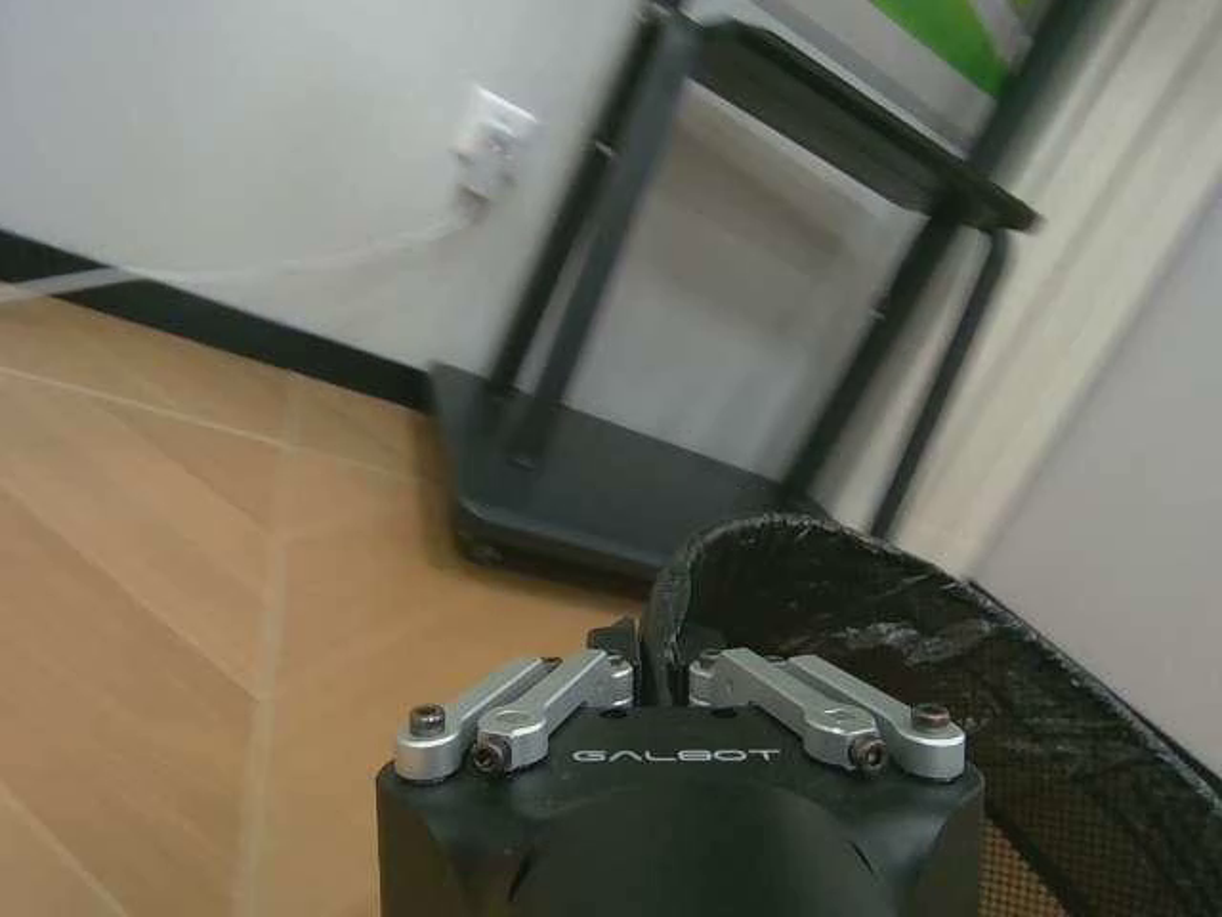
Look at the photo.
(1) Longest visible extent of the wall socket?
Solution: 125 millimeters, roughly.
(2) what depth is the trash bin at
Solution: The trash bin sits about 255 millimeters away.
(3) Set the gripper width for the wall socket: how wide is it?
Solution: 83 millimeters, roughly.
